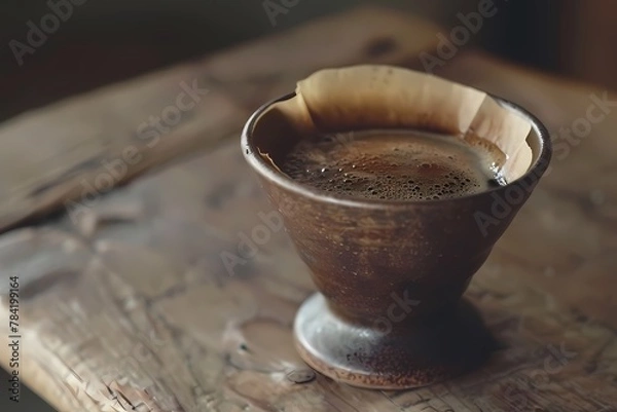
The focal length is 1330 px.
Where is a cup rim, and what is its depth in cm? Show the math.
Location: (386, 202)
Edges: (253, 169), (549, 159)
Span in the image = √((549 - 253)² + (169 - 159)²) = 296 px
Real span ≈ 10.4 cm
Distance = focal length · real span / span in the image = 1330 · 10.4 / 296 = 46.7 cm
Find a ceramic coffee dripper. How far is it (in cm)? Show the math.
Location: (387, 263)
Edges: (248, 121), (482, 359)
Span in the image = √((482 - 248)² + (359 - 121)²) = 334 px
Real span ≈ 12.1 cm
Distance = focal length · real span / span in the image = 1330 · 12.1 / 334 = 48.2 cm
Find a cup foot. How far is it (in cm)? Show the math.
Location: (391, 346)
Edges: (296, 342), (492, 348)
Span in the image = √((492 - 296)² + (348 - 342)²) = 196 px
Real span ≈ 7.4 cm
Distance = focal length · real span / span in the image = 1330 · 7.4 / 196 = 50.2 cm
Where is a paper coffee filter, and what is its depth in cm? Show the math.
Location: (408, 110)
Edges: (275, 104), (530, 130)
Span in the image = √((530 - 275)² + (130 - 104)²) = 256 px
Real span ≈ 10.2 cm
Distance = focal length · real span / span in the image = 1330 · 10.2 / 256 = 53.0 cm
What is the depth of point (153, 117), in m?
0.69
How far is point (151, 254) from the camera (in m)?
0.57
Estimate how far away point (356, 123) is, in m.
0.53
